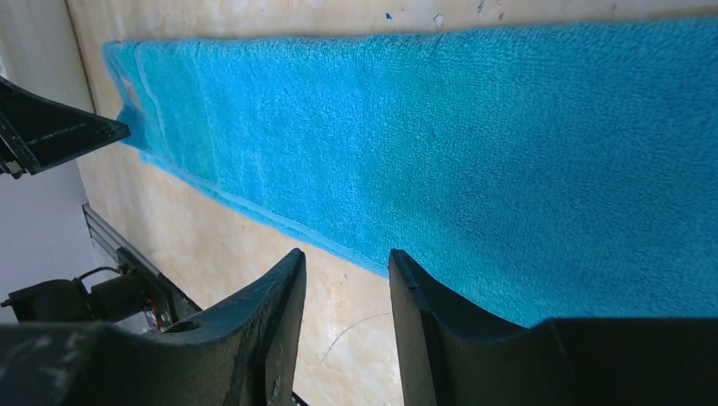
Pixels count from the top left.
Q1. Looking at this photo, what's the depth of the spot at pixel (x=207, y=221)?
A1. 13.9 inches

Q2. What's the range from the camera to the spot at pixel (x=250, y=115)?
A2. 9.5 inches

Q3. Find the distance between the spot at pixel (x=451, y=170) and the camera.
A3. 6.1 inches

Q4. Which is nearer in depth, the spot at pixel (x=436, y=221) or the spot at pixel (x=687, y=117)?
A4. the spot at pixel (x=687, y=117)

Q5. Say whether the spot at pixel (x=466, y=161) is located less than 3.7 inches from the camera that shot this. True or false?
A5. false

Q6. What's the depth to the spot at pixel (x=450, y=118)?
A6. 5.8 inches

